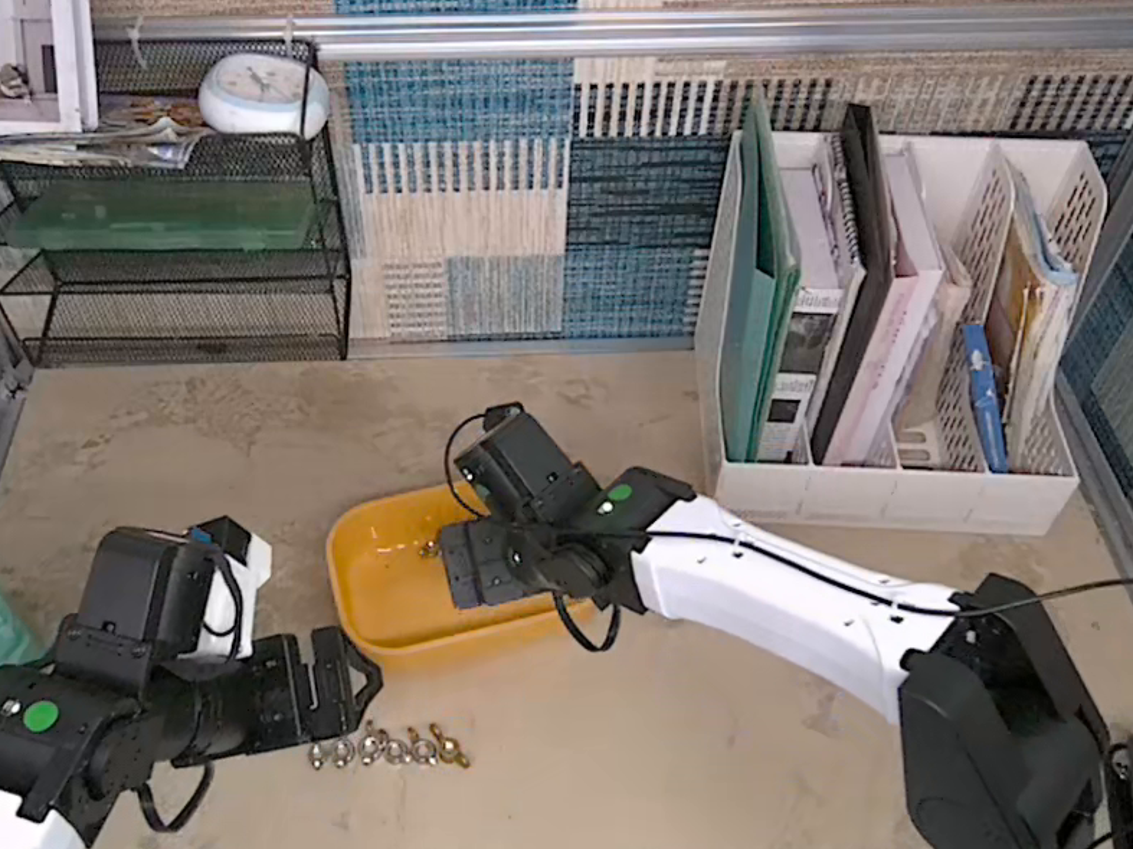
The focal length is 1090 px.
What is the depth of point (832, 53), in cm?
101.5
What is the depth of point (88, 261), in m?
1.164
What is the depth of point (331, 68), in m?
1.002
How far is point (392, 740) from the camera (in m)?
0.930
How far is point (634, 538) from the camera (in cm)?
64.9
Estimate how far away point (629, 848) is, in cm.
87.9
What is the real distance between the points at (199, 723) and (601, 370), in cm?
73.3
